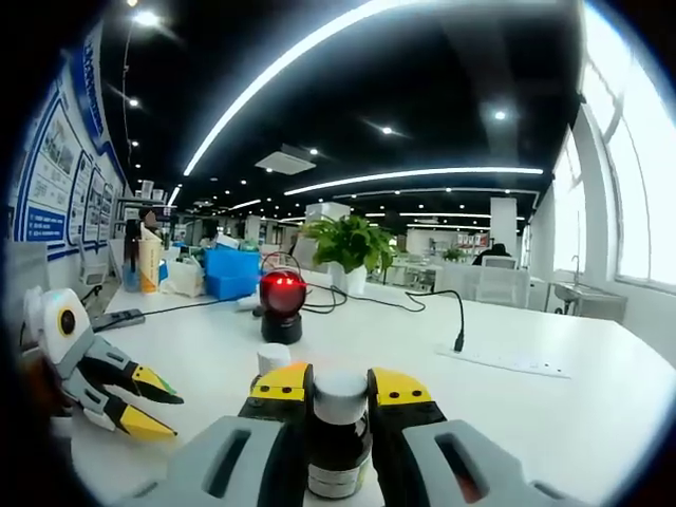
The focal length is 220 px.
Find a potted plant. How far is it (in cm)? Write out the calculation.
Pixel: (353, 247)
Edge pixels: (323, 219), (372, 270)
Size in pixels = √((372 − 323)² + (270 − 219)²) = 71 px
True size ≈ 26.8 cm
Depth = focal length × true size ÷ size in pixels = 220 × 26.8 ÷ 71 = 83.0 cm
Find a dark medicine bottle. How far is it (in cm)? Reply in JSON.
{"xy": [339, 423], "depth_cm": 9.2}
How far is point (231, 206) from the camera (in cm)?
553.9
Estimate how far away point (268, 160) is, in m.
3.81
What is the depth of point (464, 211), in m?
4.82
